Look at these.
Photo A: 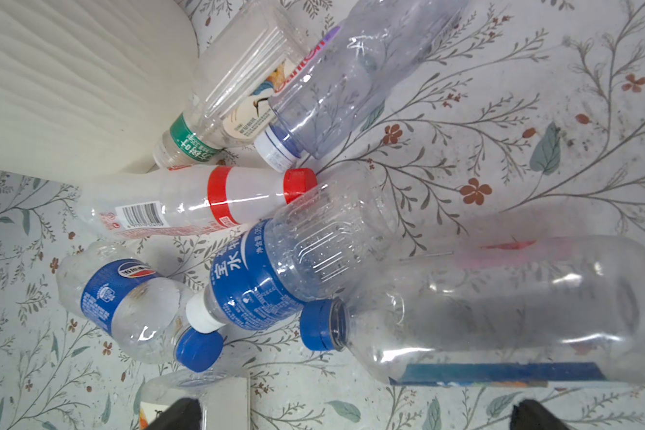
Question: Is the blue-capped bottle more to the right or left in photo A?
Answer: left

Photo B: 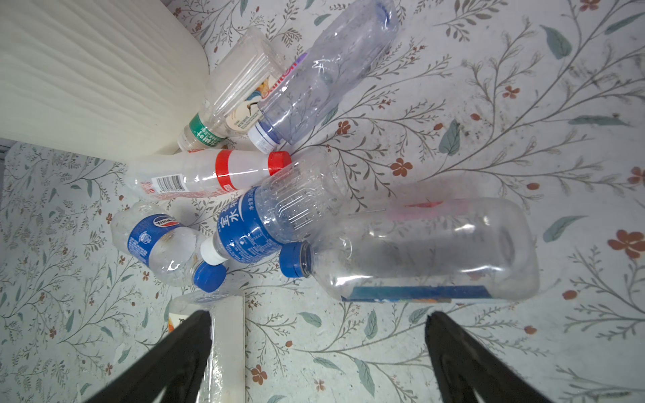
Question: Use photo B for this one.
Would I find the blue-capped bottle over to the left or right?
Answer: left

